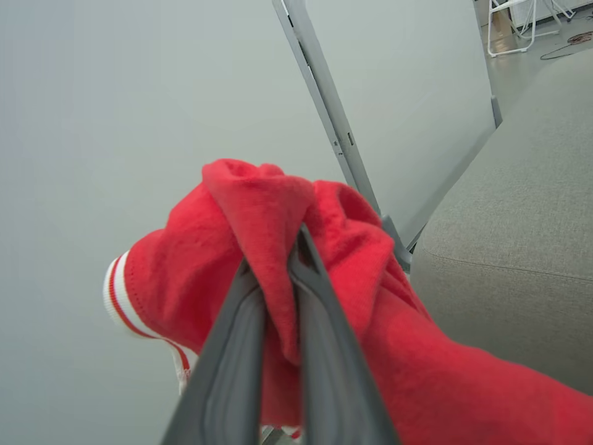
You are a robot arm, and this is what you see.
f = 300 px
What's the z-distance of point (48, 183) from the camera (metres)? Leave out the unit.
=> 0.373
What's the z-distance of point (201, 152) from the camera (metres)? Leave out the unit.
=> 0.520
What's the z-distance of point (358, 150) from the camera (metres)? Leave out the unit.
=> 0.800
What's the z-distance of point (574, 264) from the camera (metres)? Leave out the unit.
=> 0.392
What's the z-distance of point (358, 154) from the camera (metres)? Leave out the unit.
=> 0.801
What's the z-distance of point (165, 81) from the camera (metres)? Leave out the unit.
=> 0.467
